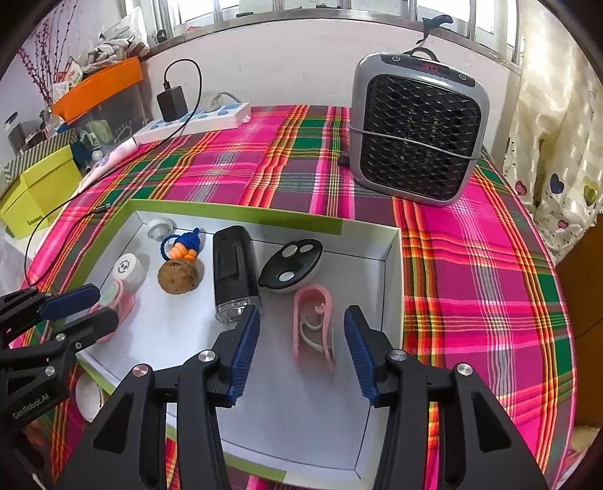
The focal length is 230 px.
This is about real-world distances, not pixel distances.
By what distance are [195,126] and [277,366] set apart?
0.40m

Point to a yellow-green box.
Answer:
(38,192)

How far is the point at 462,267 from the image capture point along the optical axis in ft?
0.51

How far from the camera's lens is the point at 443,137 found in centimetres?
13.8

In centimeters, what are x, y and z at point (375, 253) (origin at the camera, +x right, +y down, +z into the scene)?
(5.4, 0.1, 15.8)

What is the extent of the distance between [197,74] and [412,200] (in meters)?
0.56

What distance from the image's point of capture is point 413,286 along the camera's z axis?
15.0 cm

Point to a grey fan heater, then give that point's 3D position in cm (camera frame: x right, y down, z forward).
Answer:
[418,128], at (9.2, -9.6, 14.3)

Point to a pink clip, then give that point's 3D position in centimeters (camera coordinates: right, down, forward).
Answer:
(313, 328), at (0.8, 4.2, 12.4)

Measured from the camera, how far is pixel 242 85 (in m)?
0.42

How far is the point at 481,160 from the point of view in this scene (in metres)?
0.27

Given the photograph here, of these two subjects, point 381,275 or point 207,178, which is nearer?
point 381,275

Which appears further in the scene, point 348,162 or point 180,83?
point 180,83

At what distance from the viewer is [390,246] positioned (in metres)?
0.15

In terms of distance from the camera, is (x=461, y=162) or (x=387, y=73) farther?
(x=461, y=162)

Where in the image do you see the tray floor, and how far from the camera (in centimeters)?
[286, 407], 10.8 centimeters

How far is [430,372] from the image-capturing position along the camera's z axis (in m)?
0.07

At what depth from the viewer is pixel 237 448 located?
0.09 metres

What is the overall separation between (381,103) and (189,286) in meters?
0.19

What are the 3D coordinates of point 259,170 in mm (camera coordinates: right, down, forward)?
(-45, -92, 245)

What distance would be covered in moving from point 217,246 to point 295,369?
0.316ft
